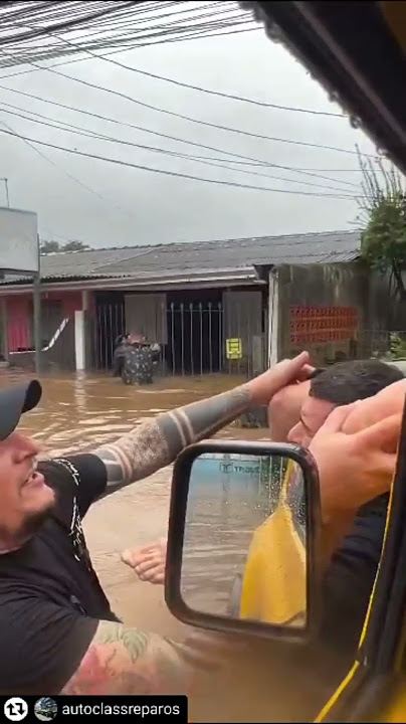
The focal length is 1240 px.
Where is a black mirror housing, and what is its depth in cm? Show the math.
Location: (308, 541)
Endpoints: (233, 440), (253, 634)
Size in pixels = √((253 - 233)² + (634 - 440)²) = 195 px
True size ≈ 23.2 cm
Depth = focal length × true size / size in pixels = 1240 × 23.2 / 195 = 147.5 cm
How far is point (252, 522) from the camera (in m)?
1.83
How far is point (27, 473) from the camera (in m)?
1.69
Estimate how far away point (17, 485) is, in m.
1.65
